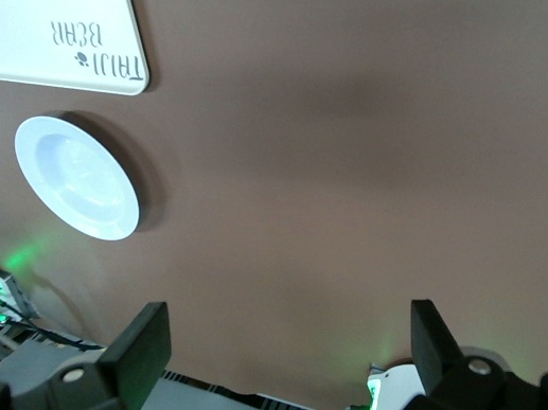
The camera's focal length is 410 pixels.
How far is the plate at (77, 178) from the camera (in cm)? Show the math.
Real size ≈ 21.9 cm
Edges: (22, 123), (131, 233)
Apparent size = √((131 - 22)² + (233 - 123)²) = 155 px
Distance = focal length · real size / apparent size = 410 · 21.9 / 155 = 57.9 cm
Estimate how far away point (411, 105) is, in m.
0.405
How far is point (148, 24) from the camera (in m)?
0.462
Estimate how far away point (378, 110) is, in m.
0.421
